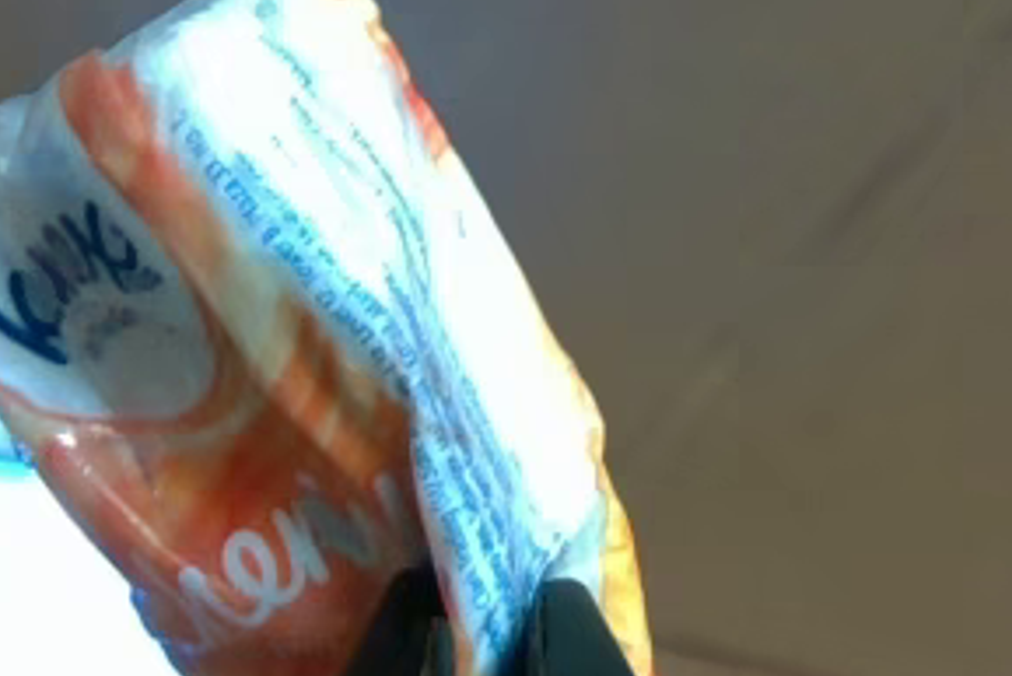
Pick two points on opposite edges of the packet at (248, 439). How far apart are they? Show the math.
True span: about 4.3 cm
Opposite edges: (86, 529), (525, 287)
Span in the image = sqrt((525 - 86)^2 + (529 - 287)^2) = 501 px
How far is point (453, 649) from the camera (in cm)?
8.2
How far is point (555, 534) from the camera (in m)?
0.092
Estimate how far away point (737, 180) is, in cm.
25.5
